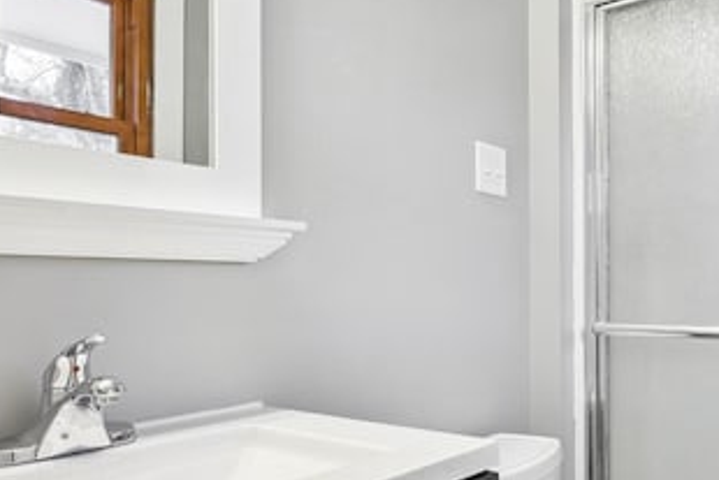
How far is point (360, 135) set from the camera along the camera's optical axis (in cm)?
131

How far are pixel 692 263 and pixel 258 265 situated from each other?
104cm

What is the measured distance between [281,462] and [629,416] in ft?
3.66

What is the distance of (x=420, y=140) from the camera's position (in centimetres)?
143

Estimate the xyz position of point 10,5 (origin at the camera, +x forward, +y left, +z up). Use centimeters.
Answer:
(91, 38, 26)

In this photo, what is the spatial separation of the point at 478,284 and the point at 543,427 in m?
0.44

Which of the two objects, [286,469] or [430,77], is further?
[430,77]

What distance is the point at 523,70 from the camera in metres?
1.76

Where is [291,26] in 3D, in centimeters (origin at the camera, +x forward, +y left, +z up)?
(121, 10, 34)

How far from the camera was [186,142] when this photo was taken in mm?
1046

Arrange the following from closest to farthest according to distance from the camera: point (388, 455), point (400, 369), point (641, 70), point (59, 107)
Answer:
1. point (388, 455)
2. point (59, 107)
3. point (400, 369)
4. point (641, 70)

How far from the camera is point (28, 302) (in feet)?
2.93

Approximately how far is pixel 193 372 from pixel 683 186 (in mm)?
1194

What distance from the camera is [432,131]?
1.46 metres

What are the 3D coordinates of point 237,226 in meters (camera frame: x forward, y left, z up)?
(1.02, 0.16, 0.02)

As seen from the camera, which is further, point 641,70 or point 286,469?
point 641,70

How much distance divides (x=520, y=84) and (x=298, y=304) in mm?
908

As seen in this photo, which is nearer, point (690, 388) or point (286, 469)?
point (286, 469)

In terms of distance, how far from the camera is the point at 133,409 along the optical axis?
97 centimetres

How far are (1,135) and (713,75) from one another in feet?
4.67

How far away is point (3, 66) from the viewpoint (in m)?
0.90

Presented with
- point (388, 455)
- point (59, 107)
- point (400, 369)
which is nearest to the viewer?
point (388, 455)

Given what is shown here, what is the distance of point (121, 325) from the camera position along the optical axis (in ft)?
3.17
